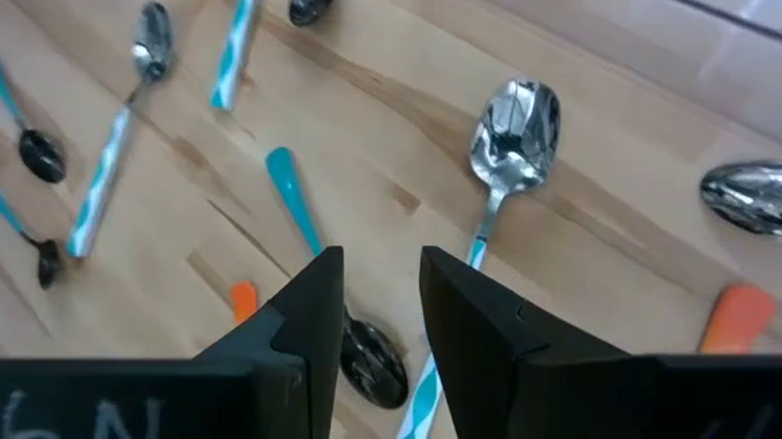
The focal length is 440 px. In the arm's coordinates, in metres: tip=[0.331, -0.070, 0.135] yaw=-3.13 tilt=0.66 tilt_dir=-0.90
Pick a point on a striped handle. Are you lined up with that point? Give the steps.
Striped handle: pixel (422, 402)
Going straight down, the gripper lands at: (481, 264)
Offset right in the image ≈ -0.031 m
Offset up in the image ≈ -0.071 m
Image right, in the arm's axes = (cos(yaw), sin(yaw)) = (cos(-3.13), sin(-3.13)) = (-1.000, -0.012)
Image up, in the arm's axes = (-sin(yaw), cos(yaw)) = (0.012, -1.000)
Move = offset right × image right + offset up × image up = -0.031 × (-1.000, -0.012) + (-0.071) × (0.012, -1.000) = (0.030, 0.071) m
Target = tip + move = (0.331, -0.070) + (0.030, 0.071) = (0.361, 0.001) m
Length of the move = √(0.030² + 0.071²) = 0.077 m
Lined up (within 0.02 m)? 0.077 ≥ 0.02, so no
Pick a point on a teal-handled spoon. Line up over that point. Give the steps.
Teal-handled spoon: pixel (296, 202)
Going straight down, the gripper lands at: (481, 264)
Offset right in the image ≈ -0.110 m
Offset up in the image ≈ 0.038 m
Image right, in the arm's axes = (cos(yaw), sin(yaw)) = (cos(-3.13), sin(-3.13)) = (-1.000, -0.012)
Image up, in the arm's axes = (-sin(yaw), cos(yaw)) = (0.012, -1.000)
Move = offset right × image right + offset up × image up = -0.110 × (-1.000, -0.012) + 0.038 × (0.012, -1.000) = (0.110, -0.037) m
Target = tip + move = (0.331, -0.070) + (0.110, -0.037) = (0.441, -0.107) m
Length of the move = √(0.110² + (-0.037)²) = 0.116 m
Lined up before moving (within 0.02 m)? 0.116 ≥ 0.02, so no
